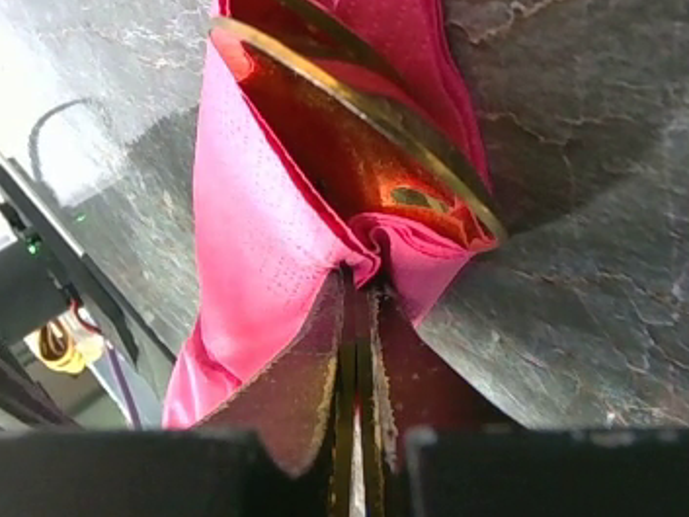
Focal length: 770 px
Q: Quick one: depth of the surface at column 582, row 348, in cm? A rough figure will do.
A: 11 cm.
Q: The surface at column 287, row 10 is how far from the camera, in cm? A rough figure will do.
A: 10 cm.
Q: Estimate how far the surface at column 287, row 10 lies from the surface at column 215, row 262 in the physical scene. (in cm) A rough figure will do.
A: 8 cm.
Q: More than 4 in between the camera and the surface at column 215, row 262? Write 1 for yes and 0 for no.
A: 1
